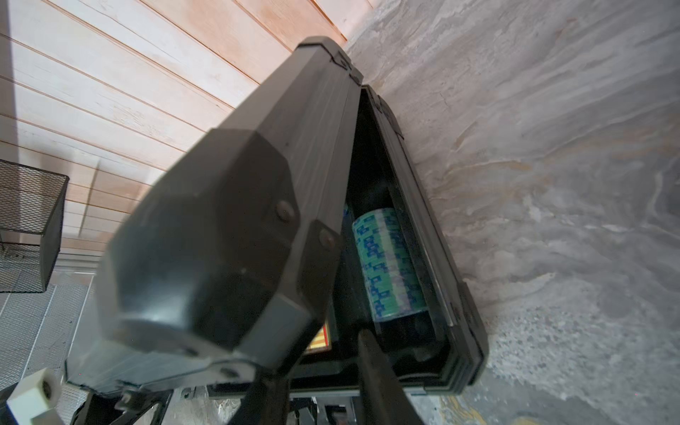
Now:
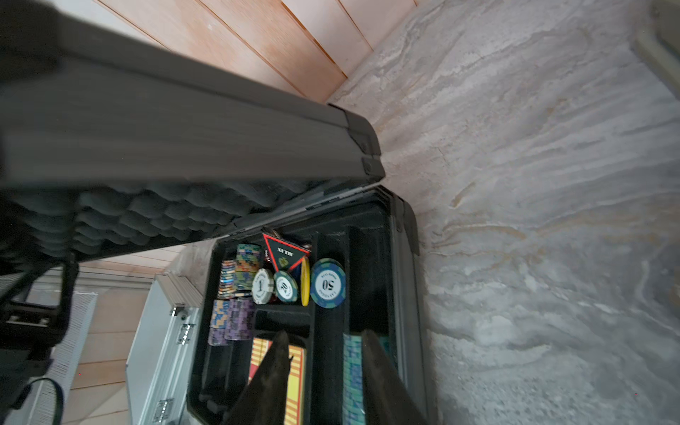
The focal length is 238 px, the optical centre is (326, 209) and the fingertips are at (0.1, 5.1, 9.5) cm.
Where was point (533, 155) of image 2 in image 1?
[539, 83]
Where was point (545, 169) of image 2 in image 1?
[552, 95]
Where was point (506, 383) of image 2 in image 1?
[508, 315]
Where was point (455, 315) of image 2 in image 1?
[457, 256]
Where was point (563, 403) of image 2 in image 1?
[567, 327]
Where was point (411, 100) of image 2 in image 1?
[411, 48]
